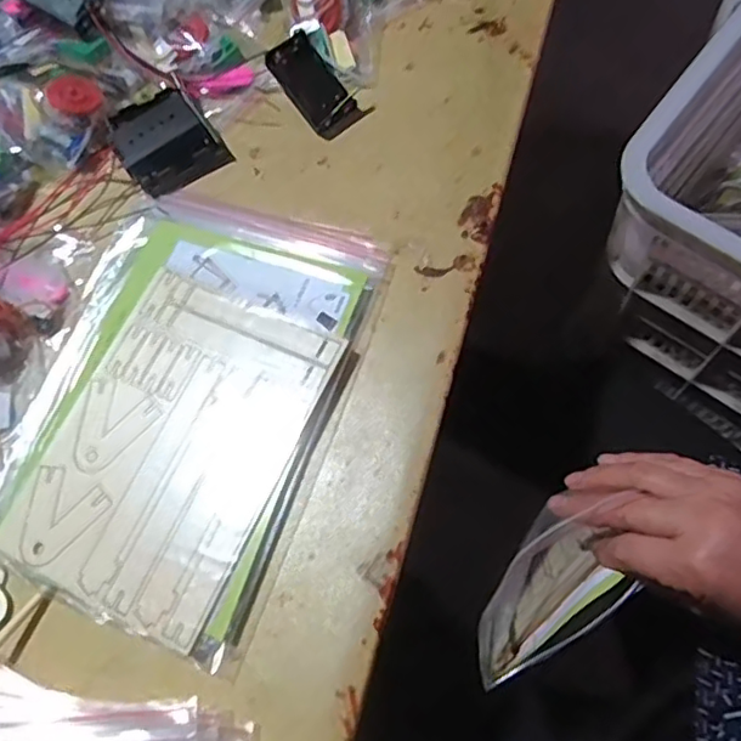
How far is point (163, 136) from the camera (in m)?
0.442
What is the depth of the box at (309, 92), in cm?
45.3
